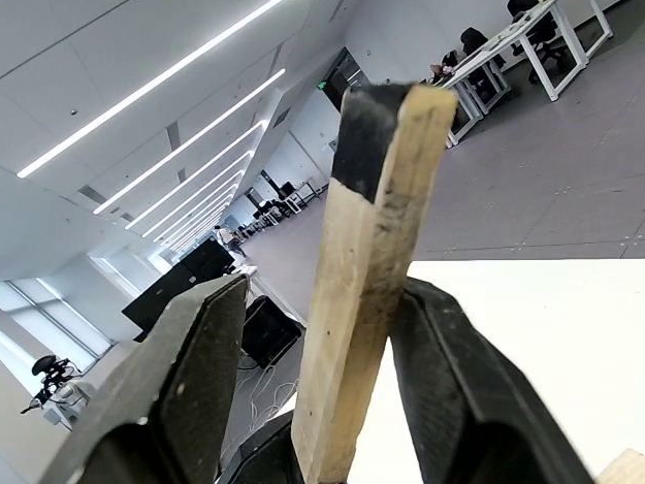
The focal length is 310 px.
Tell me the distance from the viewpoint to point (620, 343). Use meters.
0.314 meters.
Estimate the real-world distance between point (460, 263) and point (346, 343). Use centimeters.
60.0 centimeters.
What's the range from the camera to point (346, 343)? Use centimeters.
7.5 centimeters.
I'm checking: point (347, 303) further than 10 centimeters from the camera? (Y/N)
N.
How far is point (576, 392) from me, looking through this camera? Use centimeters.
30.6 centimeters.
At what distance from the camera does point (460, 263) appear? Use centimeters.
61.4 centimeters.
